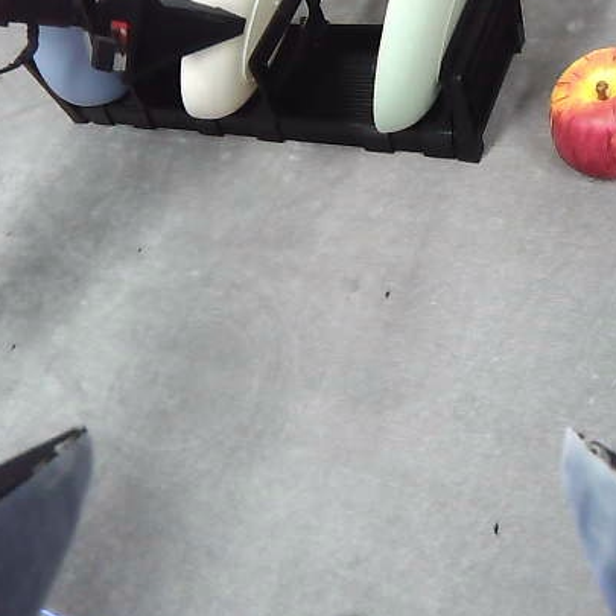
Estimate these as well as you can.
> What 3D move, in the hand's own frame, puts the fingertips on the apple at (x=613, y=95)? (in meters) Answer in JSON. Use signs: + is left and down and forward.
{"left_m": -0.16, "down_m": -0.05, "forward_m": 0.30}
